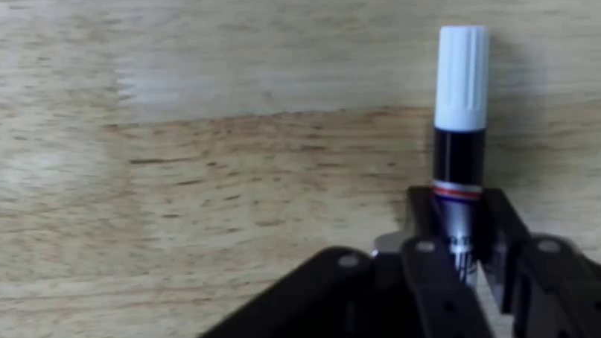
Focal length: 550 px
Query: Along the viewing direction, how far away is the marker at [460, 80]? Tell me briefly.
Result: It's roughly 0.147 m from the lens.
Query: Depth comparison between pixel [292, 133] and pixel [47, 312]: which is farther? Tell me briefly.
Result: pixel [47, 312]
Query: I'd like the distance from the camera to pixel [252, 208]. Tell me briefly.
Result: That's 0.179 m.
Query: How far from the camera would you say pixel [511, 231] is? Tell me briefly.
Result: Close to 0.137 m.
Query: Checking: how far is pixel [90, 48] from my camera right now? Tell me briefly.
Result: It's 0.171 m away.
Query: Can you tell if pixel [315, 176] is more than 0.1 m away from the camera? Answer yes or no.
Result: yes
